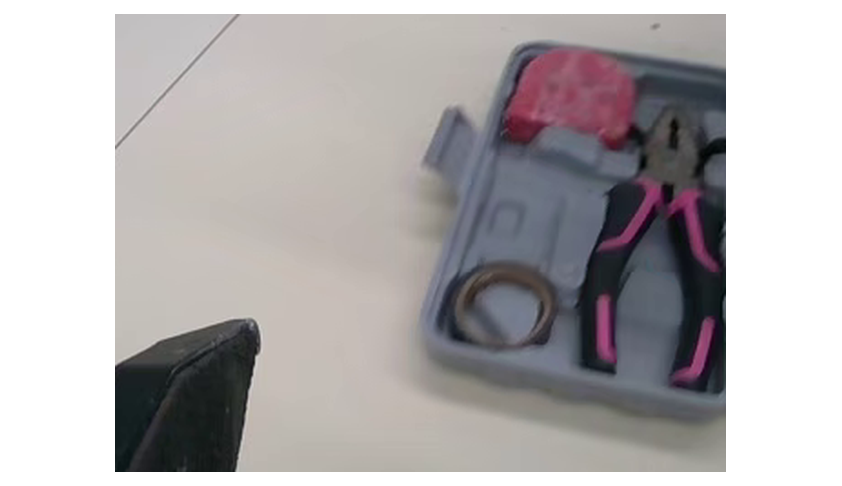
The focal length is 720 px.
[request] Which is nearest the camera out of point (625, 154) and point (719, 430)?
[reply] point (719, 430)
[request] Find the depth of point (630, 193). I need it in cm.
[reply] 30.4
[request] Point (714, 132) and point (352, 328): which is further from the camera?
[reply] point (714, 132)
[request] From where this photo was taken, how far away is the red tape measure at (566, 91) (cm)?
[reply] 34.4
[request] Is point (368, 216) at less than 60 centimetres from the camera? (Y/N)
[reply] Y
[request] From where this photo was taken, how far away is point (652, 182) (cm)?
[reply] 30.8
